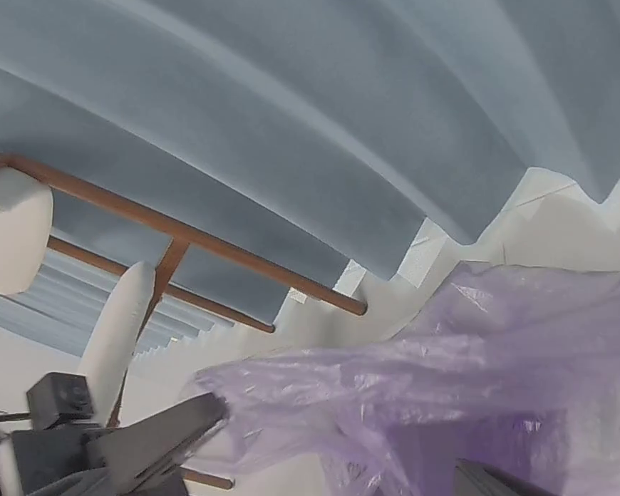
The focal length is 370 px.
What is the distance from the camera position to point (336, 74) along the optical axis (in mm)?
399

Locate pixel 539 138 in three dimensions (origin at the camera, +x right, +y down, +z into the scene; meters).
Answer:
(0.292, -0.144, 0.429)

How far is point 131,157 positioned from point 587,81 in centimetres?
63.3

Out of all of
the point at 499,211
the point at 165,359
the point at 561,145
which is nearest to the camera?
the point at 561,145

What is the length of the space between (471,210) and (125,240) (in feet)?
2.166

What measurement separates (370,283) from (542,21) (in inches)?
21.20

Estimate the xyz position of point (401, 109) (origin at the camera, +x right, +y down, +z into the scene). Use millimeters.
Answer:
(111, -169, 439)

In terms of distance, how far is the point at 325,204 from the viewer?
580 mm

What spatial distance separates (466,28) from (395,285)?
0.451 m

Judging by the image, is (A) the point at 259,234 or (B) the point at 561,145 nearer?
(B) the point at 561,145

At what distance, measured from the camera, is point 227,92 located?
0.465m

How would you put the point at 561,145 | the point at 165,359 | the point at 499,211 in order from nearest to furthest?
the point at 561,145, the point at 499,211, the point at 165,359

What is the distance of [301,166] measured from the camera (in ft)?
1.773

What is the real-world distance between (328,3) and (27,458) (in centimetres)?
44.8

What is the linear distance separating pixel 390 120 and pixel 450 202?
15.9cm

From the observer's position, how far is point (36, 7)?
34.3 cm

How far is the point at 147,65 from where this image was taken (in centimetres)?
41.9

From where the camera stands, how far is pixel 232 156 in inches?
19.89

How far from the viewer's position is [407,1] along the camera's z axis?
34.8cm

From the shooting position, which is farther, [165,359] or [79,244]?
[165,359]

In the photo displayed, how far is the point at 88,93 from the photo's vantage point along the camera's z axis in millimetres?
411

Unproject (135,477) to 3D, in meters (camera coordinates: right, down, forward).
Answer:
(-0.079, 0.103, 0.138)

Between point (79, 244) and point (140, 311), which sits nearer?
point (140, 311)
